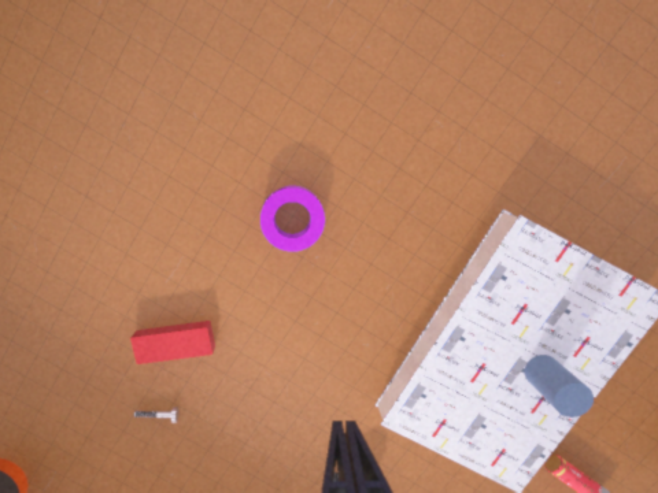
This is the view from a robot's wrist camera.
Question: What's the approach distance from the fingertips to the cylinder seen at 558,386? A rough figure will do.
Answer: approximately 0.18 m

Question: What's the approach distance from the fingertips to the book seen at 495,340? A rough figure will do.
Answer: approximately 0.23 m

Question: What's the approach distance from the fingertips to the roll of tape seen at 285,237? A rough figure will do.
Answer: approximately 0.26 m

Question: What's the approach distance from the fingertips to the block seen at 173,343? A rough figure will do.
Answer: approximately 0.25 m

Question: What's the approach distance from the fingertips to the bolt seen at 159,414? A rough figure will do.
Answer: approximately 0.24 m

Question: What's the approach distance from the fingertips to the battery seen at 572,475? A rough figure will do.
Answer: approximately 0.22 m

